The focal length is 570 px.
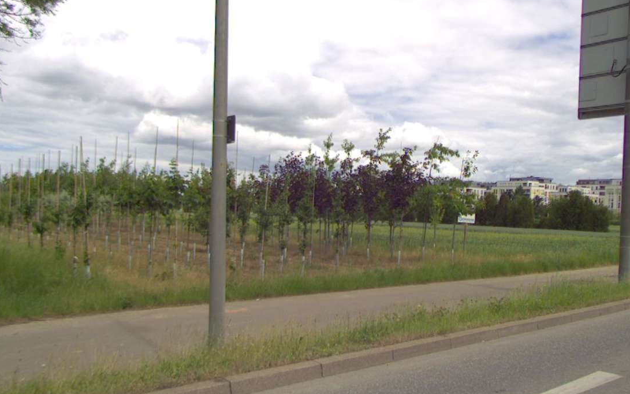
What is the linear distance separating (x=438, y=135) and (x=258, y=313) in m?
17.5

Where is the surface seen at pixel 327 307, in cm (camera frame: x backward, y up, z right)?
(-1218, -227, 27)

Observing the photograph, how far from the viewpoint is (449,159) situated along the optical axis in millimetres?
26157

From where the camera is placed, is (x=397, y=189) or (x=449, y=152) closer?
(x=397, y=189)

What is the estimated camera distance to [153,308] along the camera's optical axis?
11686 mm

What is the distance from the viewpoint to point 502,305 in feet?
28.1

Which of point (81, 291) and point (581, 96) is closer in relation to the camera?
point (81, 291)

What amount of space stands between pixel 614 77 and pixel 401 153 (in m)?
10.7

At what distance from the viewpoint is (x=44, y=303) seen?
11112mm

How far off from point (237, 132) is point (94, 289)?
9.29 metres

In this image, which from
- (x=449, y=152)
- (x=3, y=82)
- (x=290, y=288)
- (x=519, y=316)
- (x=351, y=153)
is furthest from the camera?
(x=351, y=153)

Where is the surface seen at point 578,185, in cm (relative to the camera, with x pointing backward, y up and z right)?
(-7286, 134, 3366)

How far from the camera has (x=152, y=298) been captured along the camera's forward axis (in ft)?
40.0

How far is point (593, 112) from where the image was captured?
1487cm

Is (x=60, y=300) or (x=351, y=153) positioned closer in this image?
(x=60, y=300)

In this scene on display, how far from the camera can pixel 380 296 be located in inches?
559

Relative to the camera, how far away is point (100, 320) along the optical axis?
10158 mm

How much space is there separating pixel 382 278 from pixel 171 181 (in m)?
36.1

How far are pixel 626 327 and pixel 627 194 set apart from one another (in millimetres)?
6669

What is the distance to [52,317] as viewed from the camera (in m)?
10.4

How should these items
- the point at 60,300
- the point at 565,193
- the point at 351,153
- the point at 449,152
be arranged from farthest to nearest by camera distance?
the point at 565,193
the point at 351,153
the point at 449,152
the point at 60,300

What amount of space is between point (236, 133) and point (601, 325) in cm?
583

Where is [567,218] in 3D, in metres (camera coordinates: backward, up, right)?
(-73.31, -2.60, 32.60)
